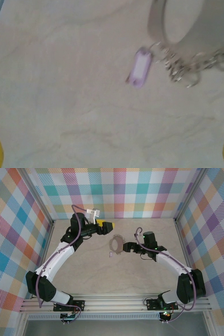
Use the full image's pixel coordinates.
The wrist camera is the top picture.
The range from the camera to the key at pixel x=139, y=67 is 12in.
